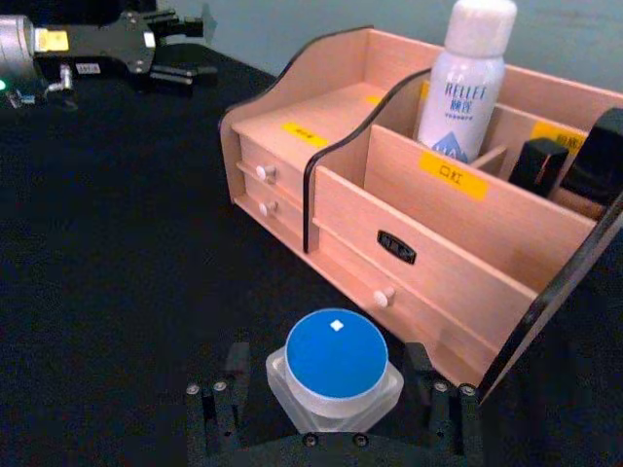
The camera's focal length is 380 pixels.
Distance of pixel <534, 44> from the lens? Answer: Approximately 0.366 m.
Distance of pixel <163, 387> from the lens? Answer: Approximately 0.245 m.
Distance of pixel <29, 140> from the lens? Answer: Approximately 0.482 m.
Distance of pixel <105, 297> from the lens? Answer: Approximately 0.299 m.
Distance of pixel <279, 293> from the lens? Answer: Approximately 0.304 m.
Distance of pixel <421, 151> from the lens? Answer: Approximately 0.264 m.
